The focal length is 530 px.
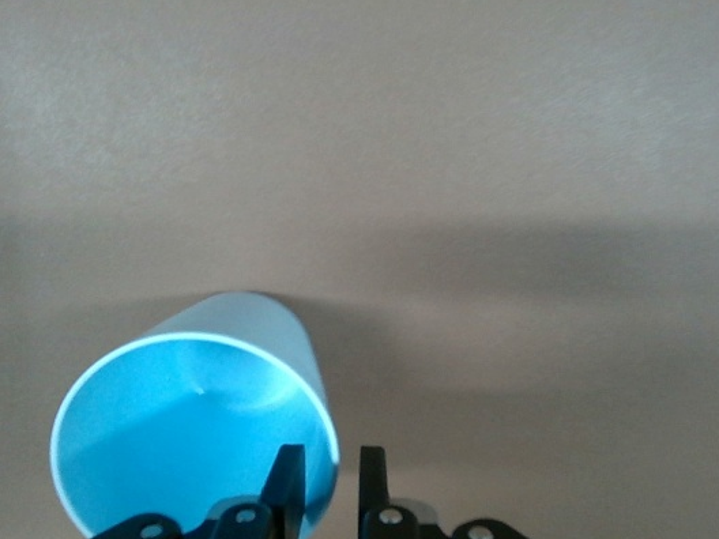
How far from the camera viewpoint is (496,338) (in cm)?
22.5

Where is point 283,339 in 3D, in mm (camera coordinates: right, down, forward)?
(-24, 22, 167)

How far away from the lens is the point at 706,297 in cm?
22.5

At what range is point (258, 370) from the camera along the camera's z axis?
0.220 meters

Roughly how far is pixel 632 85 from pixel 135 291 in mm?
216

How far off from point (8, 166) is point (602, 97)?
0.234 meters

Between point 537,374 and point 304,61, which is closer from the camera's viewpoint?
point 304,61

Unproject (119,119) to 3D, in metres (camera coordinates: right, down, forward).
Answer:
(-0.092, -0.058, 0.205)

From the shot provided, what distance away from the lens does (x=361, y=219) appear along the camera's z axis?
215 mm

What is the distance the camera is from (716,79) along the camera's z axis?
209 millimetres

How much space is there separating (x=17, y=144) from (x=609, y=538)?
0.311 m

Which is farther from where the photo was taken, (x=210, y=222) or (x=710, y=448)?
(x=710, y=448)

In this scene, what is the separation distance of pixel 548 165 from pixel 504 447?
0.125 m

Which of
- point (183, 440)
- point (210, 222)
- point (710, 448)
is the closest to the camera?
point (183, 440)

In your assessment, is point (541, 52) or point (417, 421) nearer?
point (541, 52)

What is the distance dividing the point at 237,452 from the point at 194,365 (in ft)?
0.141

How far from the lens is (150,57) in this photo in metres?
0.202

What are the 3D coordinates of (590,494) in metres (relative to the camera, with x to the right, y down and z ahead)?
(0.108, 0.106, 0.240)

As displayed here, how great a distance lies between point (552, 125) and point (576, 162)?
18mm

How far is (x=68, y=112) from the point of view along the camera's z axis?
0.670ft

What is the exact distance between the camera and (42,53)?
0.200 metres

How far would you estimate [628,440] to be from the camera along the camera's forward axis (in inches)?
9.29

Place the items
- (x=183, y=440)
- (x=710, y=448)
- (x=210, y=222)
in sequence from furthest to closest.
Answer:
(x=710, y=448) → (x=210, y=222) → (x=183, y=440)
